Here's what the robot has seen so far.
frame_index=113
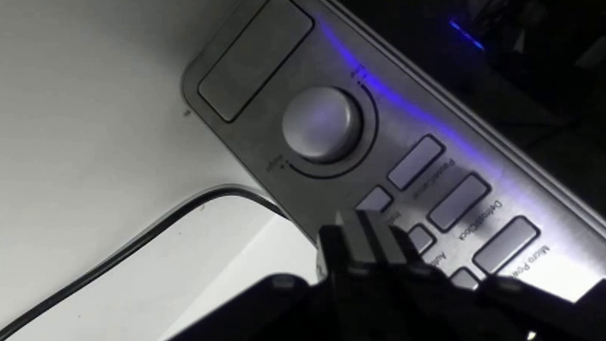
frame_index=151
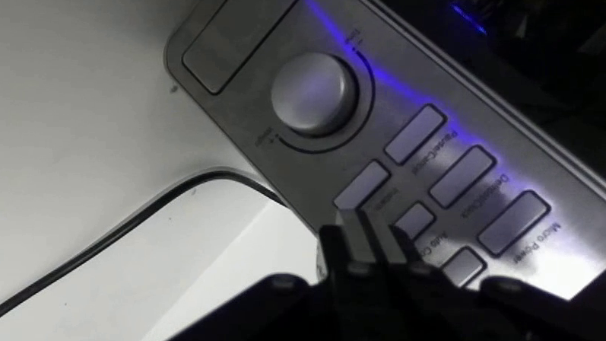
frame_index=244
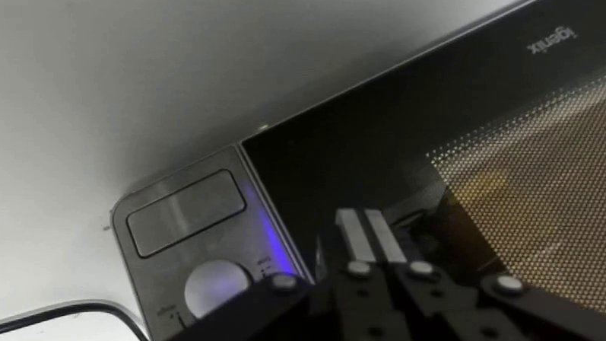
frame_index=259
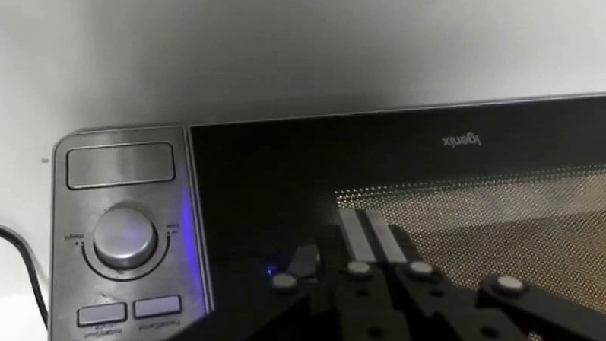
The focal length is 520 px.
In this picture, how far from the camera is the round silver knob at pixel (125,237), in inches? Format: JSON {"answer_in": 10.3}
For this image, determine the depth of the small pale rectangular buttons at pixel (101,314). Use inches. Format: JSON {"answer_in": 9.7}
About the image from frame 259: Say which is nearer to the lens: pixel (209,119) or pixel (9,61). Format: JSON {"answer": "pixel (9,61)"}
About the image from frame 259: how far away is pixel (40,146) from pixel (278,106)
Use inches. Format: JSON {"answer_in": 6.1}
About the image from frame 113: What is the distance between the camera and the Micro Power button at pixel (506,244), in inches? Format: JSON {"answer_in": 7.5}
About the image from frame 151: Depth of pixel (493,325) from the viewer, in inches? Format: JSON {"answer_in": 4.0}
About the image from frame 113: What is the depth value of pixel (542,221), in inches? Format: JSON {"answer_in": 7.4}
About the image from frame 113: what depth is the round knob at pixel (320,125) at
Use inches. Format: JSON {"answer_in": 8.4}
